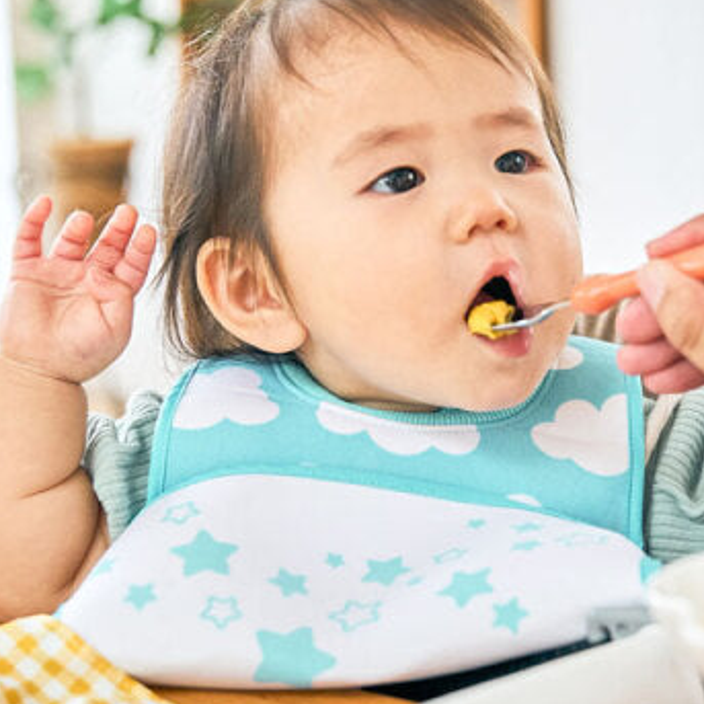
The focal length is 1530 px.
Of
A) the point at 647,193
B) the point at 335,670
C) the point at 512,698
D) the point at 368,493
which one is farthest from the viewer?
the point at 647,193

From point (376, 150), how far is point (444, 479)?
202mm

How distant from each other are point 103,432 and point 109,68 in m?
3.96

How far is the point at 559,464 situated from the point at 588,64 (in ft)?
11.1

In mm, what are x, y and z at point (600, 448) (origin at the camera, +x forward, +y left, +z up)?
(908, -148, -57)

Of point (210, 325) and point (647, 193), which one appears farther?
point (647, 193)

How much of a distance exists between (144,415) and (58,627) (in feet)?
0.96

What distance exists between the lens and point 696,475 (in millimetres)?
903

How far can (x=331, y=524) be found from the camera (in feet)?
2.82

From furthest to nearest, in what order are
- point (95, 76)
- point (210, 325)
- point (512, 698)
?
point (95, 76) → point (210, 325) → point (512, 698)

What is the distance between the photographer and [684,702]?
2.09 ft

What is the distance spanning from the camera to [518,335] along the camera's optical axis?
0.89 m

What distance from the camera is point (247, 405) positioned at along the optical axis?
0.96 m

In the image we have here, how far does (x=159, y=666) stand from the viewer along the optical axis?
734mm

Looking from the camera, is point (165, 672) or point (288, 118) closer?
point (165, 672)

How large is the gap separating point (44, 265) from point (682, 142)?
330 centimetres

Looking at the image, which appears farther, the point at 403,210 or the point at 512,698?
the point at 403,210

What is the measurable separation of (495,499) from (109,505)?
0.79 ft

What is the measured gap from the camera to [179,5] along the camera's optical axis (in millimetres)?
4592

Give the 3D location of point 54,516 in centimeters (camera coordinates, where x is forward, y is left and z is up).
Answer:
(93, 18, -10)

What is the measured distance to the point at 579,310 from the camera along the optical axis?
823 millimetres

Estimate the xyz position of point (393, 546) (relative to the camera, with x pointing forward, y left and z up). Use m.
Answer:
(0.85, -0.02, -0.11)

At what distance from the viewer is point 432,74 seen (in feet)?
3.06
